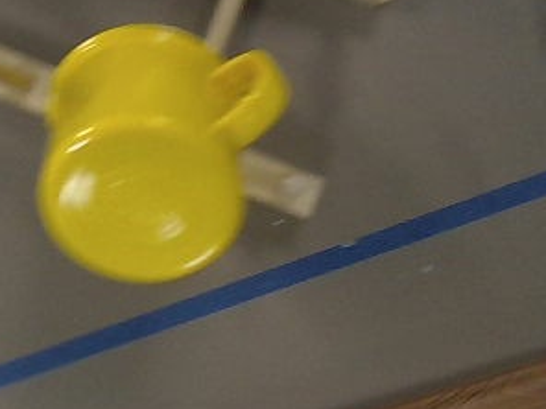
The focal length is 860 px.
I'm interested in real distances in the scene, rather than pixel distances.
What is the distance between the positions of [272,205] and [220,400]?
90 millimetres

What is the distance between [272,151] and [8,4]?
13.6 cm

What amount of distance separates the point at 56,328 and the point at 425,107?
192 mm

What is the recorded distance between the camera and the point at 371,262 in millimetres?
386

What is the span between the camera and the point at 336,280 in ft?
1.27

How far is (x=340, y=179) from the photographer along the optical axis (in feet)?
1.26

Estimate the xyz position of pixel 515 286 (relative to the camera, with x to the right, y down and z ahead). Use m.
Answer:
(0.105, 0.036, 0.390)

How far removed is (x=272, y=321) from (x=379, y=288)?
1.94 inches

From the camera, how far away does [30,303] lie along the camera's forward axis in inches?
14.91

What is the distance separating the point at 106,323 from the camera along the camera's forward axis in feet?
1.25

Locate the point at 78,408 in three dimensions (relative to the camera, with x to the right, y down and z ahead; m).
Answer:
(-0.087, 0.092, 0.381)

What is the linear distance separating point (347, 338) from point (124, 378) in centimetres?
10.1

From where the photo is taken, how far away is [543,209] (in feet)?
1.28

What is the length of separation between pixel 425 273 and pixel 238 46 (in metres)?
0.13

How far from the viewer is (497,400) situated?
14.90 inches

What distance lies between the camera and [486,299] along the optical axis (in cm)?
38.9

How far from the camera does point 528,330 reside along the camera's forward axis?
15.37 inches

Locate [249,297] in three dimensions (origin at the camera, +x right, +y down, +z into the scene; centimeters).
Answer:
(-1.0, 4.2, 38.4)
